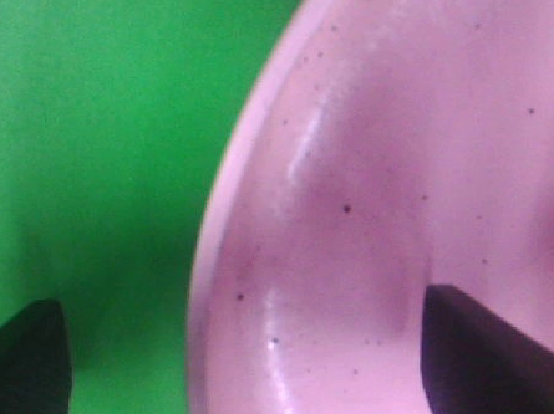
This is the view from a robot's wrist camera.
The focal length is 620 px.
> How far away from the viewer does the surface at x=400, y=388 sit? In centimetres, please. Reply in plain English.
Seen from the camera, the surface at x=400, y=388 lies at a depth of 13.0 centimetres.
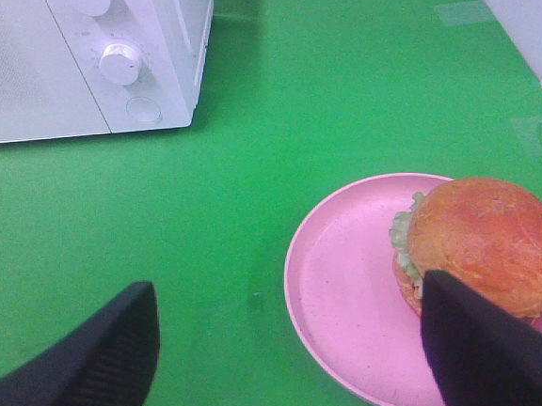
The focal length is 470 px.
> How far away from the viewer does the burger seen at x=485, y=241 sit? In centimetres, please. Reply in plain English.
Seen from the camera, the burger seen at x=485, y=241 lies at a depth of 28.6 centimetres.
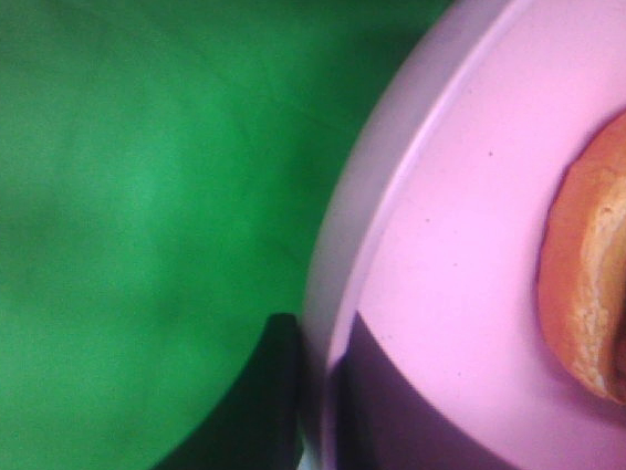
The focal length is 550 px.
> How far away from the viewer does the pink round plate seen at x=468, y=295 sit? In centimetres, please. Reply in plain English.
Seen from the camera, the pink round plate seen at x=468, y=295 lies at a depth of 14.1 centimetres.
